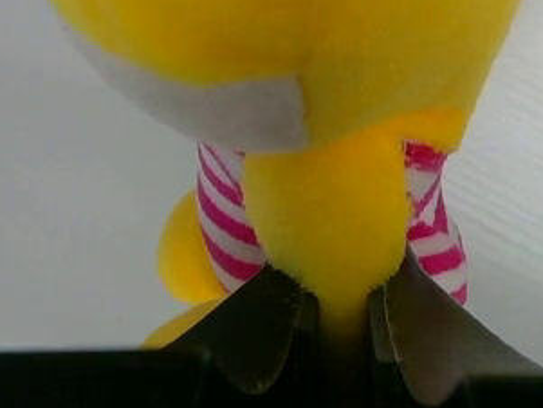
Which is farther away in this picture, pixel (x=22, y=204) or pixel (x=506, y=181)? pixel (x=22, y=204)
Which is farther away in this picture, pixel (x=44, y=331) or pixel (x=9, y=15)? pixel (x=44, y=331)
Which is farther away in this picture, pixel (x=381, y=71) or pixel (x=509, y=264)? pixel (x=509, y=264)
What depth would a depth sensor at the camera report for pixel (x=500, y=241)? I need it in centimeters. 33.9 cm
What is the Euclidean distance between pixel (x=509, y=264) and pixel (x=9, y=15)? I need it in centimeters. 29.2 cm
